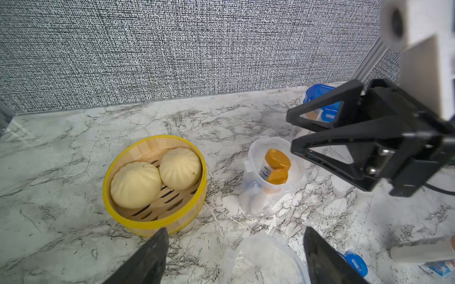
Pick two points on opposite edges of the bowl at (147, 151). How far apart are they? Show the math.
True size: about 15.6 cm
Opposite edges: (103, 186), (206, 186)
Apparent size = 206 - 103 = 103 px
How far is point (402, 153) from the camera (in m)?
0.12
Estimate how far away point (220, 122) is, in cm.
43.7
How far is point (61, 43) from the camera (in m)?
0.36
